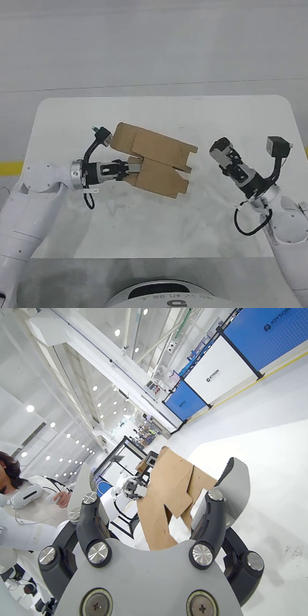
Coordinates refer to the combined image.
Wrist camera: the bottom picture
Let me know the depth of the point at x=49, y=336.
A) 139 cm
B) 569 cm
C) 222 cm
D) 356 cm
C
Let me know the depth of the point at x=263, y=371.
A) 481 cm
B) 224 cm
B
Let me know the depth of the point at x=210, y=356.
A) 124 cm
B) 252 cm
B
Let me know the depth of the point at x=35, y=362.
A) 464 cm
B) 740 cm
C) 291 cm
D) 182 cm
C
Let me know the depth of the point at x=6, y=424.
A) 41 cm
B) 163 cm
C) 324 cm
D) 82 cm
C
Let me know the depth of the point at x=62, y=459.
A) 960 cm
B) 1597 cm
C) 578 cm
C
From the camera, how far is the point at x=39, y=383?
A) 333 cm
B) 228 cm
A
What is the direct line distance between the point at x=210, y=356 and the point at x=39, y=383?
A) 401 cm
B) 702 cm
A
